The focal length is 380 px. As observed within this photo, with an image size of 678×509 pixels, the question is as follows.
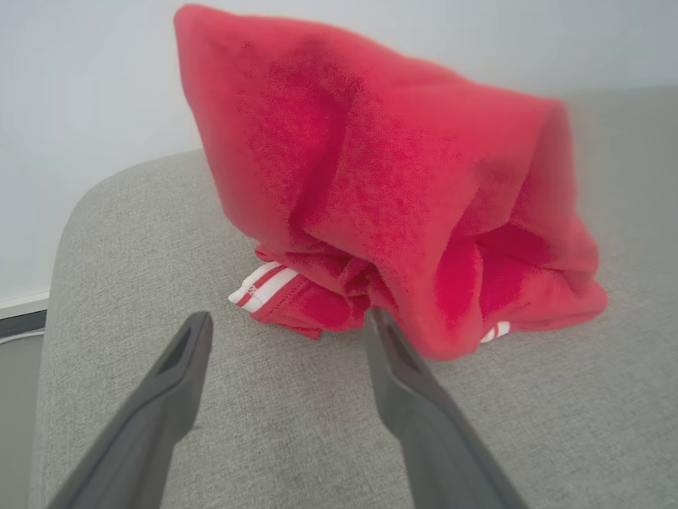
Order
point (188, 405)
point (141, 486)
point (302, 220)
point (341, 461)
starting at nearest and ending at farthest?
point (141, 486) → point (188, 405) → point (302, 220) → point (341, 461)

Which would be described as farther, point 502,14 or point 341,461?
point 502,14

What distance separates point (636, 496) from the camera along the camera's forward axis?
0.14m

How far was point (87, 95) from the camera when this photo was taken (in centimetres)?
42.2

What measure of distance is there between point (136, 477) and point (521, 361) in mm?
165

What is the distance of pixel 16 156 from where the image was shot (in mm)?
429

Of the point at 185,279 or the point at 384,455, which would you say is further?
the point at 185,279

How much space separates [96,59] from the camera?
1.325 ft

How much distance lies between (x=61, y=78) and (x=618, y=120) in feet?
1.81

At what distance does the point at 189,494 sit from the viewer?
0.14 m

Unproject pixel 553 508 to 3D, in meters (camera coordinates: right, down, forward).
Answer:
(0.076, 0.089, 0.135)

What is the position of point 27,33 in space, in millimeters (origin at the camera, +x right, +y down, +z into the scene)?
(-323, -233, 361)

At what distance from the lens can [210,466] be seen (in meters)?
0.15

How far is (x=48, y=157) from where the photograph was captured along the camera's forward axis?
0.45 meters

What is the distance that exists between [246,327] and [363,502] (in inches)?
3.82

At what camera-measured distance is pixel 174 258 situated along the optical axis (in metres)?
0.24

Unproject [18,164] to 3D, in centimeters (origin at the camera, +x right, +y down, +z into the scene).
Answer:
(-40.9, -11.8, 43.6)

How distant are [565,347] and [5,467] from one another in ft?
2.13

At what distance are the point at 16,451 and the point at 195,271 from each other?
0.49m

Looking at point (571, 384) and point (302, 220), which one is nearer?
point (302, 220)

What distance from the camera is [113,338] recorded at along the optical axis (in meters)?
0.19

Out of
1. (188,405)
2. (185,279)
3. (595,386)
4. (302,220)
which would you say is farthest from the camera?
(185,279)
